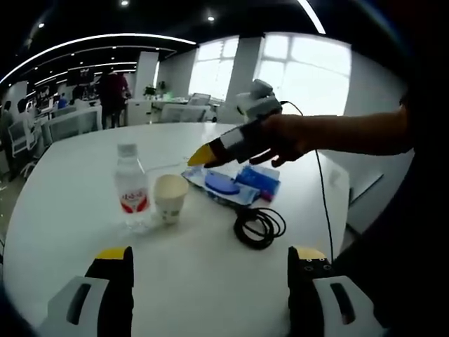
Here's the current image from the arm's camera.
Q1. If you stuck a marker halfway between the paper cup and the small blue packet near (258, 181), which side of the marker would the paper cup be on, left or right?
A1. left

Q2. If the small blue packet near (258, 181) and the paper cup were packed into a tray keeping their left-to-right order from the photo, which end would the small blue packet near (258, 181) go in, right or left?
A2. right

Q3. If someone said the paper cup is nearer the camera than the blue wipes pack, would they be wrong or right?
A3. right

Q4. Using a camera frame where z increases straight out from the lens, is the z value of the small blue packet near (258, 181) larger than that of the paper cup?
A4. yes

